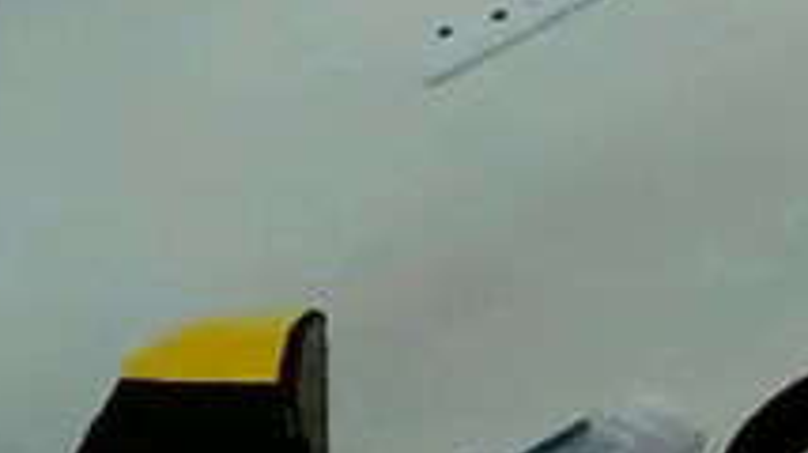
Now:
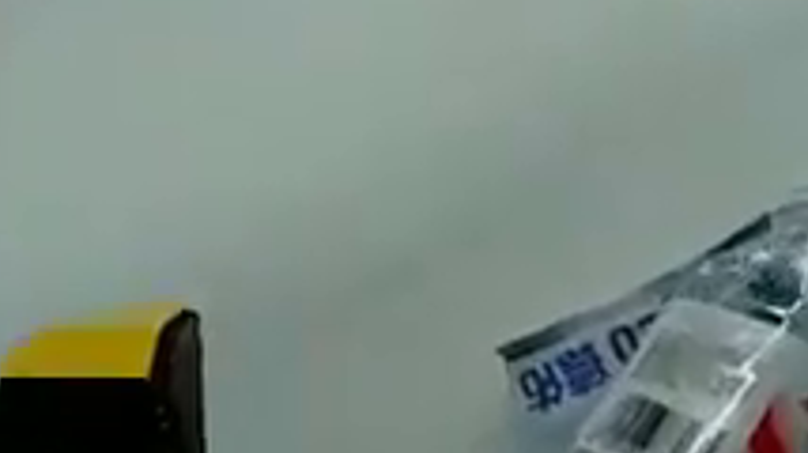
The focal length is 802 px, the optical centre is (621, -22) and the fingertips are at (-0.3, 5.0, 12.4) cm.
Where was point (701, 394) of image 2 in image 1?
out of view
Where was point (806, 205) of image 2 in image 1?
[603, 436]
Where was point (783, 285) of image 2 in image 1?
out of view
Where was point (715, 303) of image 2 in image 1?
out of view
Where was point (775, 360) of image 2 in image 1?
out of view
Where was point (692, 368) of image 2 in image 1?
out of view
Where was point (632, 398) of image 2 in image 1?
out of view
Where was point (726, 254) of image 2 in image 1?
out of view
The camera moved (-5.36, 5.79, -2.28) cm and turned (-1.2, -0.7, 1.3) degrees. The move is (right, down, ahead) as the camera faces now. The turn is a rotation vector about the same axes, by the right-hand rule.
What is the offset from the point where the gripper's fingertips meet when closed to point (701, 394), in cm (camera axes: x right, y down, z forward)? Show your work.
Same point in image 1: out of view, so can't triangulate
Estimated depth ≈ 16.8 cm
Right of the camera ≈ 1.9 cm
Down from the camera ≈ 9.7 cm
Offset = (right, down, depth) − fingertips = (1.9, 9.7, 16.8) − (-0.3, 5.0, 12.4) = (2.2, 4.7, 4.4) cm
If I closed now, would that point be between the fingertips? no
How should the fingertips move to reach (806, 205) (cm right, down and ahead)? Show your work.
Same point in image 1: (603, 436)
Lens distortion: too large to triangulate
Estimated depth ≈ 22.6 cm
Right of the camera ≈ 5.5 cm
Down from the camera ≈ 6.7 cm
Offset = (right, down, depth) − fingertips = (5.5, 6.7, 22.6) − (-0.3, 5.0, 12.4) = (5.8, 1.7, 10.2) cm
If I closed now, would that point be between the fingertips? no
